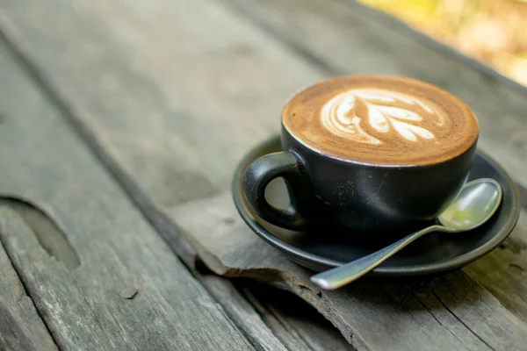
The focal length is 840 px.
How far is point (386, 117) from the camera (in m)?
0.436
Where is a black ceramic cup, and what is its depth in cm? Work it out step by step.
Position in the image: (359, 178)
Endpoints: (243, 187), (475, 150)
Size in pixels = √((475 − 243)² + (187 − 150)²) = 235 px
Physical size ≈ 11.5 cm
Depth = focal length × physical size / size in pixels = 840 × 11.5 / 235 = 41.1 cm
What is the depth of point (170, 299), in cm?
42.9
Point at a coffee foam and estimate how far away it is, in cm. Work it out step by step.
Position in the image: (380, 121)
Endpoints: (282, 112), (477, 128)
Size in pixels = √((477 − 282)² + (128 − 112)²) = 196 px
Physical size ≈ 10.1 cm
Depth = focal length × physical size / size in pixels = 840 × 10.1 / 196 = 43.3 cm
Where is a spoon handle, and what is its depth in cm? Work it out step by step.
Position in the image: (365, 262)
Endpoints: (316, 283), (441, 225)
Size in pixels = √((441 − 316)² + (283 − 225)²) = 138 px
Physical size ≈ 6.2 cm
Depth = focal length × physical size / size in pixels = 840 × 6.2 / 138 = 37.7 cm
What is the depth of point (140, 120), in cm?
58.3
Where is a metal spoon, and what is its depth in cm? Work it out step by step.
Position in the image: (450, 222)
Endpoints: (320, 285), (501, 190)
Size in pixels = √((501 − 320)² + (285 − 190)²) = 204 px
Physical size ≈ 10.8 cm
Depth = focal length × physical size / size in pixels = 840 × 10.8 / 204 = 44.5 cm
